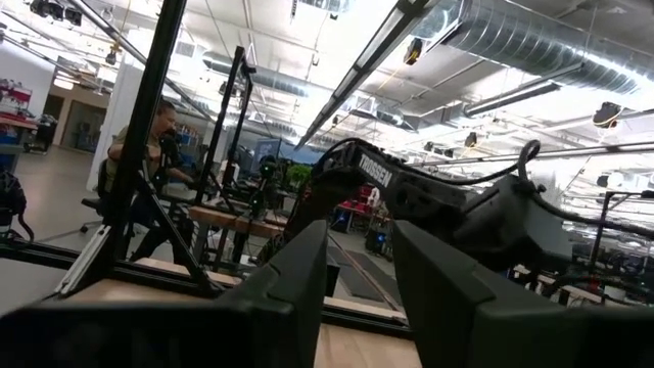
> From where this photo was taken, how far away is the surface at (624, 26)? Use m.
2.51 m
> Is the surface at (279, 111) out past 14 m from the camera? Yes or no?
no
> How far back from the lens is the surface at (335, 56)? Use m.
4.16 m
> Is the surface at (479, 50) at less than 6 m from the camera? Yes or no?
yes
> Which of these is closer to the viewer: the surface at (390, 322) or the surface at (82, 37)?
the surface at (390, 322)
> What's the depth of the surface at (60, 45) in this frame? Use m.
4.87 m
